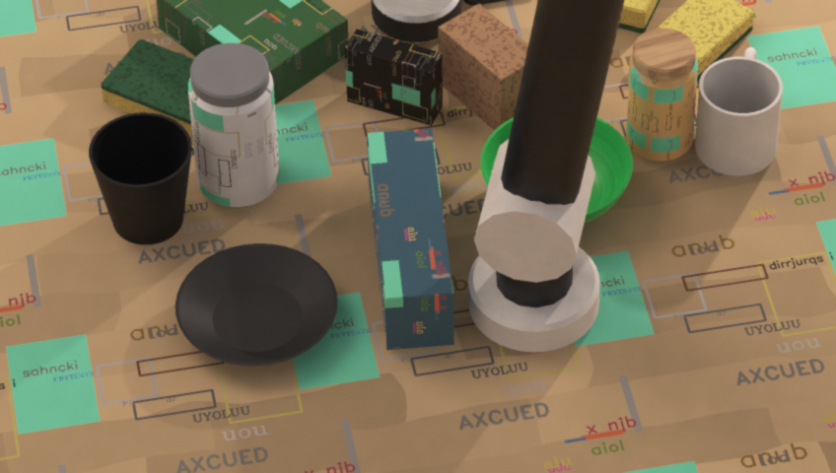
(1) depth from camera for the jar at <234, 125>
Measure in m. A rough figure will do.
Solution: Roughly 2.9 metres
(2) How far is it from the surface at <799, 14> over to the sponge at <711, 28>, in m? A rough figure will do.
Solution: Roughly 0.1 metres
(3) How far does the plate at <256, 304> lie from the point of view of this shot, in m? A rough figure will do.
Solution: Roughly 2.9 metres
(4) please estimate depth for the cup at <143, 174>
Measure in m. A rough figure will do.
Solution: Roughly 3.0 metres
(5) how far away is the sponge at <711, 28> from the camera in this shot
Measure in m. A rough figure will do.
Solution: Roughly 3.1 metres
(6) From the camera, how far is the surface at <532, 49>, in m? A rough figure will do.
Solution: Roughly 2.6 metres
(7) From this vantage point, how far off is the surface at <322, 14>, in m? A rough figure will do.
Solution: Roughly 3.1 metres
